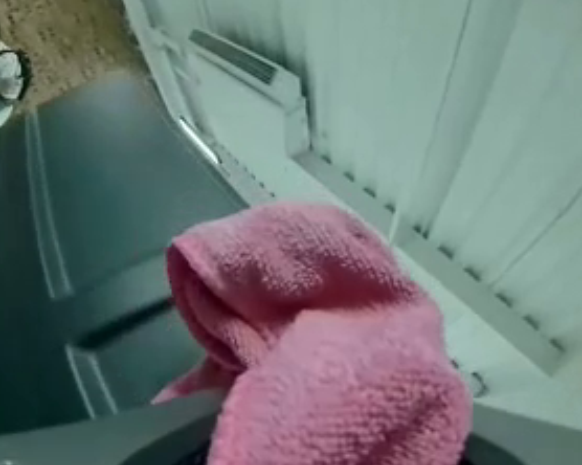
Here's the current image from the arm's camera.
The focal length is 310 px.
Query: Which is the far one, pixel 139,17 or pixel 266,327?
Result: Pixel 139,17
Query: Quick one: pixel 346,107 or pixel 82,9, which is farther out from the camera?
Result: Pixel 82,9
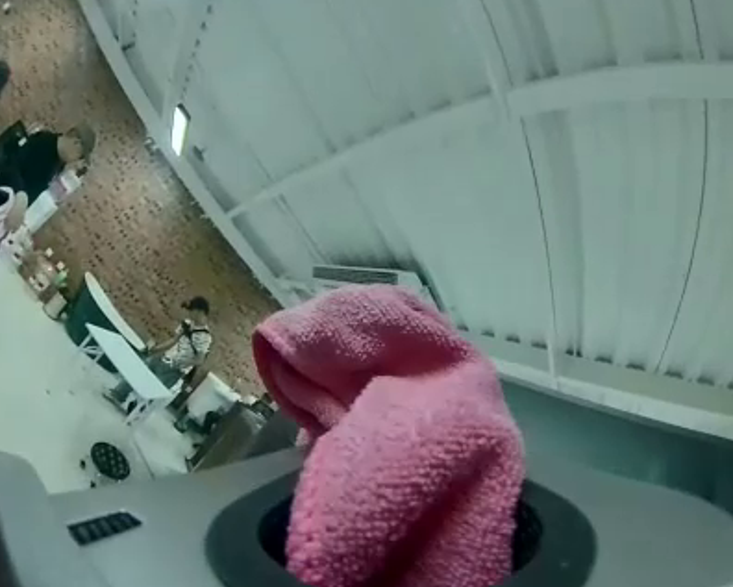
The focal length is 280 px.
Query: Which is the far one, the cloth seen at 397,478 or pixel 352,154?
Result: Pixel 352,154
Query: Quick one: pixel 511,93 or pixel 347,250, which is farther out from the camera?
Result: Pixel 347,250
